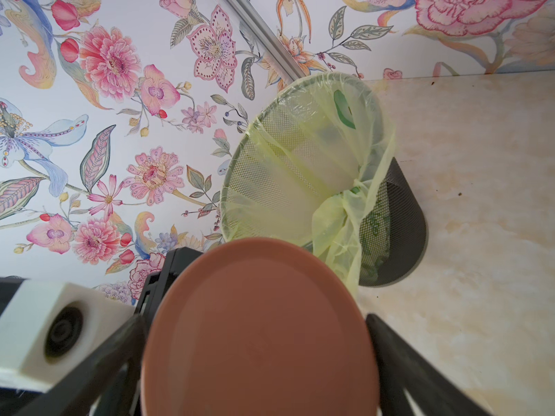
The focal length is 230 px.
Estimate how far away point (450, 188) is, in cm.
37.9
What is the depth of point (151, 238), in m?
0.69
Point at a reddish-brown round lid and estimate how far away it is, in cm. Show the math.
Position in the image: (259, 344)
Endpoints: (151, 326), (365, 326)
Apparent size = 365 - 151 = 214 px
Physical size: about 7.4 cm
Depth = focal length * physical size / apparent size = 230 * 7.4 / 214 = 8.0 cm
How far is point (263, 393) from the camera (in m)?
0.07
